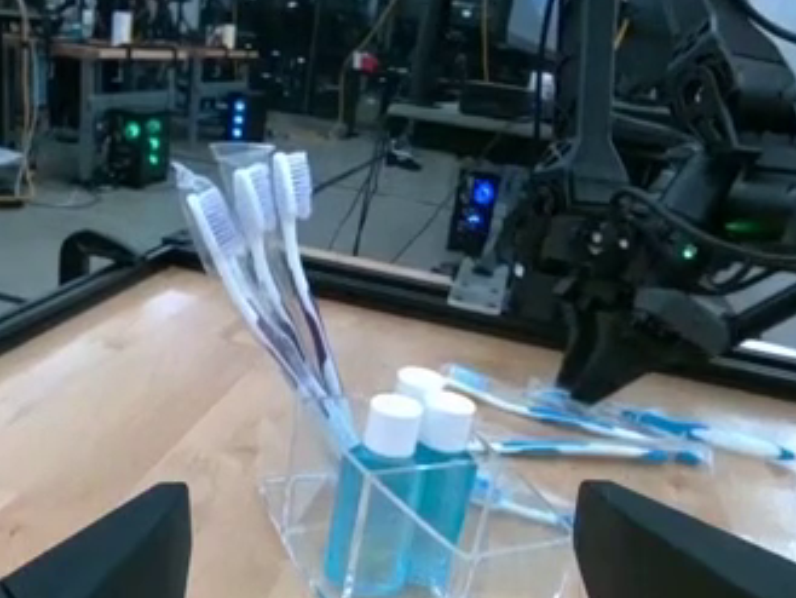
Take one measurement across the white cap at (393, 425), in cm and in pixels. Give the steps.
True size ≈ 2.7 cm
Edges: (387, 457), (399, 395)
Size in the image = sqrt((399 - 387)^2 + (457 - 395)^2) = 63 px
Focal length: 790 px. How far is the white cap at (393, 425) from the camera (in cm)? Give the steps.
Depth = focal length * true size / size in the image = 790 * 2.7 / 63 = 33.9 cm
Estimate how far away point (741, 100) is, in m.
0.50
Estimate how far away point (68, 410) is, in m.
0.48
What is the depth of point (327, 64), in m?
4.00
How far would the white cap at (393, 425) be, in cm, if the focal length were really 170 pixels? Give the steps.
Depth = focal length * true size / size in the image = 170 * 2.7 / 63 = 7.3 cm
